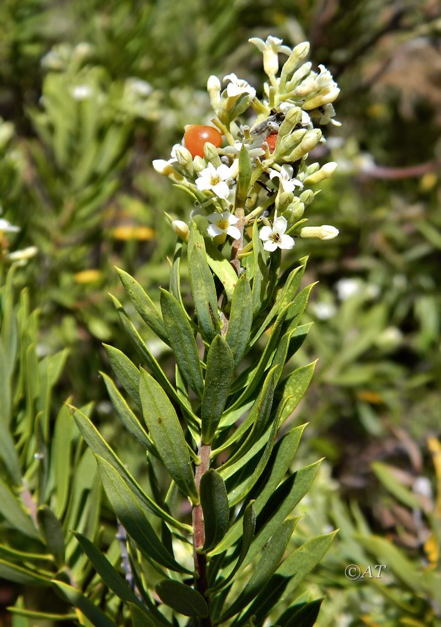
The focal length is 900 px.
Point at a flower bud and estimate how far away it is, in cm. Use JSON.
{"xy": [320, 232], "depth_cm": 18.5}
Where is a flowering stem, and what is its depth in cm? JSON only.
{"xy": [201, 531], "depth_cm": 17.6}
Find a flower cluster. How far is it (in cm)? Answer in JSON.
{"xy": [258, 153], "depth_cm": 17.7}
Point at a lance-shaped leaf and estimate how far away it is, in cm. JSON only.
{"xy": [167, 434], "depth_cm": 16.5}
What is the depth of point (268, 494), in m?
0.172
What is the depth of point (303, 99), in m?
0.186
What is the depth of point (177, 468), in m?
0.167
